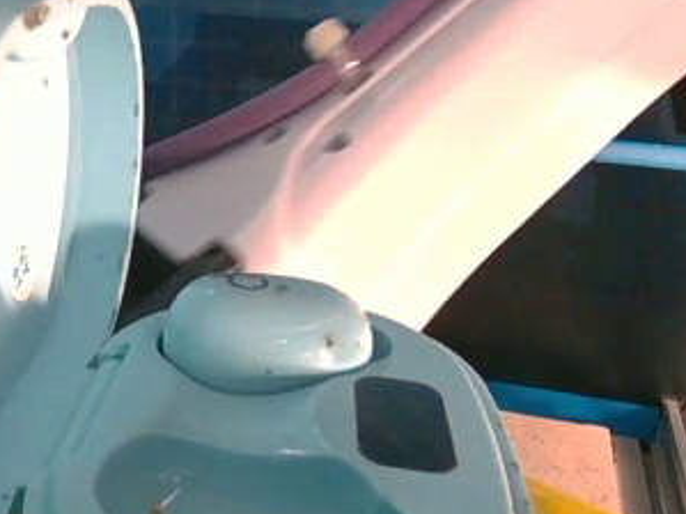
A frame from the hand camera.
Q: Depth reading at point x=577, y=430?
A: 28.5 in
Q: Point x=320, y=187 and point x=191, y=67: which of them is farther from the lens?
A: point x=191, y=67
Q: Range to point x=409, y=333?
A: 3.7 in
Q: Along the viewing direction, how far away is point x=574, y=444?
A: 27.7 in
